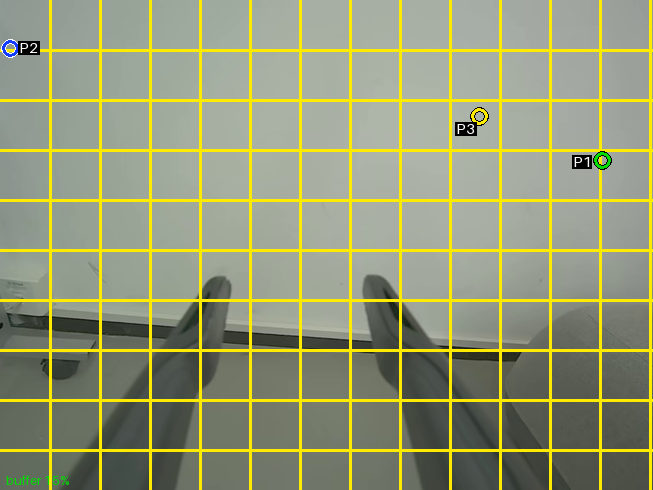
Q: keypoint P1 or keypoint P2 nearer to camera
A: Keypoint P2
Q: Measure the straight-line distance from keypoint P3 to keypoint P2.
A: 818 millimetres
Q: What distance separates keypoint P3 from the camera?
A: 648 millimetres
